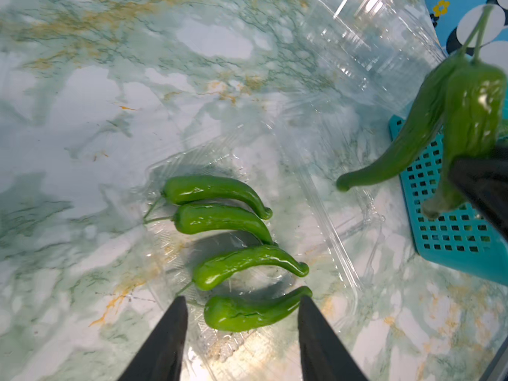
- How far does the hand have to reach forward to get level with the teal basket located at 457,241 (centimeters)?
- About 16.2 cm, forward only.
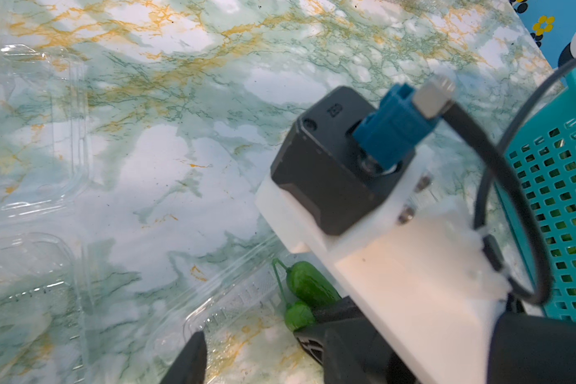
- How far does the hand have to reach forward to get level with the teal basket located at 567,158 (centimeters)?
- About 16.7 cm, forward only.
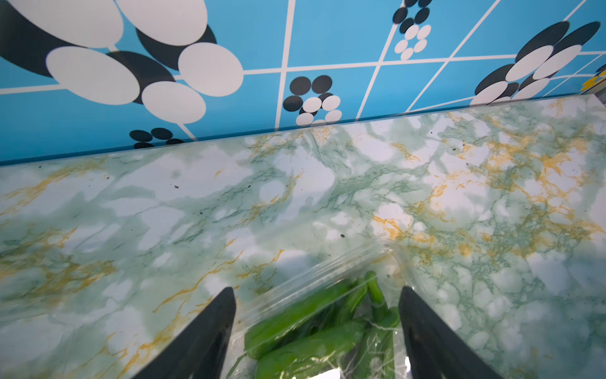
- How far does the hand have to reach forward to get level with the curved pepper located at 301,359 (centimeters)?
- About 1.6 cm, forward only.
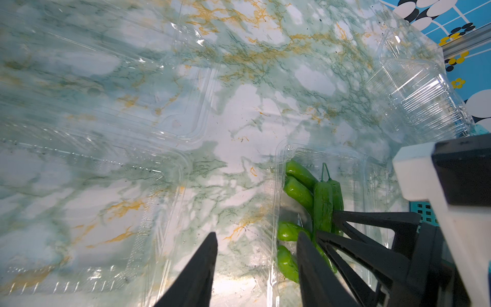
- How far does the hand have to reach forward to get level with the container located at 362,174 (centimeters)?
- About 18.6 cm, forward only.
